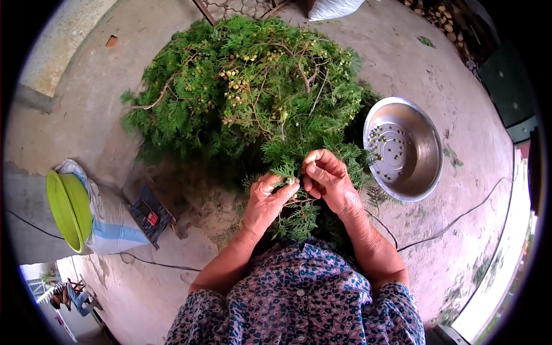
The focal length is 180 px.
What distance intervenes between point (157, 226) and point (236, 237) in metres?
0.537

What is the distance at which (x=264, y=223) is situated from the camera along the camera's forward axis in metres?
0.296

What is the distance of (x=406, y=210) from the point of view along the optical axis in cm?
69.0

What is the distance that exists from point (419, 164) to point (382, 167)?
218 mm

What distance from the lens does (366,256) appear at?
27.2cm

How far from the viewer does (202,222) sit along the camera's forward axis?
2.784ft

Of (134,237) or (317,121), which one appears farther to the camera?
(134,237)

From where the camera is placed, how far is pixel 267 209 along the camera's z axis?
29.1 centimetres

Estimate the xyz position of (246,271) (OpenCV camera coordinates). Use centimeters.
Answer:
(-5.2, 20.1, 31.2)

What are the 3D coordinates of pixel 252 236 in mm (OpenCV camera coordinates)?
(-36, 116, 298)

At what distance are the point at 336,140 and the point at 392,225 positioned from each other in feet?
2.086

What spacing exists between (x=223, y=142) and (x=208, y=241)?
0.524 metres

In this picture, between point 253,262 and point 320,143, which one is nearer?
point 253,262

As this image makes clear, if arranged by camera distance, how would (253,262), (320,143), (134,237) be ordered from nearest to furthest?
(253,262) < (320,143) < (134,237)

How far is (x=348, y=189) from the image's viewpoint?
0.274 metres

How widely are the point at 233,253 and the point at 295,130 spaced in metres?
0.521

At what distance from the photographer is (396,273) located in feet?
0.763

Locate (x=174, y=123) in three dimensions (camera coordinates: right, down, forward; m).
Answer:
(-0.431, -0.213, 0.672)

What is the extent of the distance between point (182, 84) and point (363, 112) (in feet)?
2.428

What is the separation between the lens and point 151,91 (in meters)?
0.613

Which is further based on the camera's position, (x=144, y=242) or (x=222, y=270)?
(x=144, y=242)

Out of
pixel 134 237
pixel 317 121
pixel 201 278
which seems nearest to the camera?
pixel 201 278

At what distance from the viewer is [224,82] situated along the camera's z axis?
0.547 m
